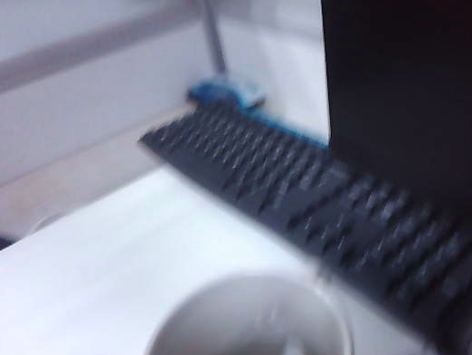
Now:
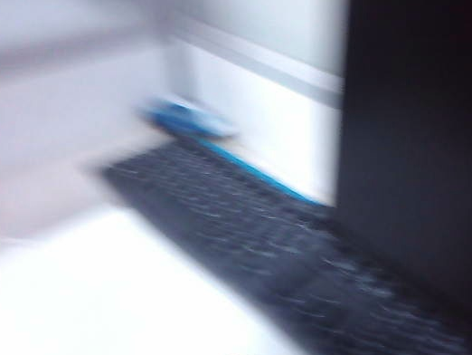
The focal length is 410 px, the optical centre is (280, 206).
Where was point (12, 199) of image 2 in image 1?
[74, 176]
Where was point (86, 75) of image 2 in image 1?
[127, 62]
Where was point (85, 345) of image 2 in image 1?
[138, 275]
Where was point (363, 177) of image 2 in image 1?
[356, 92]
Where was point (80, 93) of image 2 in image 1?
[123, 79]
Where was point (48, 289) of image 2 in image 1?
[106, 236]
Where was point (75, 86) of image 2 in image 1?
[119, 73]
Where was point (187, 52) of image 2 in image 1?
[215, 30]
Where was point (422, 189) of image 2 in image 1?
[403, 90]
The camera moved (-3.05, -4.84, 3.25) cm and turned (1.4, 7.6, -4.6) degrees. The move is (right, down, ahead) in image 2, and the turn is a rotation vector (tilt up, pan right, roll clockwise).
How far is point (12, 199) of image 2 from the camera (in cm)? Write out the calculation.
Same point in image 1: (74, 176)
Lens distortion: small
Corrected for the turn = (74, 176) rotated by (-1.4, -7.6, 4.6) degrees = (4, 164)
Disparity in y = 164 − 199 = -35 px
Pixels from centre = 164 − 206 = -42 px
Depth = (focal length × move down − pixels from centre × move ahead) / disparity = (410 × (-4.84) − (-42) × 3.25) / (-35) = (-1984.4 − (-136.5)) / (-35) = -1847.9 / (-35) = 52.8 cm
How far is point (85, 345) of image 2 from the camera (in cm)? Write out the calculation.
Same point in image 1: (138, 275)
Lens distortion: small
Corrected for the turn = (138, 275) rotated by (-1.4, -7.6, 4.6) degrees = (67, 275)
Disparity in y = 275 − 345 = -70 px
Pixels from centre = 275 − 206 = 69 px
Depth = (focal length × move down − pixels from centre × move ahead) / disparity = (410 × (-4.84) − 69 × 3.25) / (-70) = (-1984.4 − 224.25) / (-70) = -2208.65 / (-70) = 31.6 cm
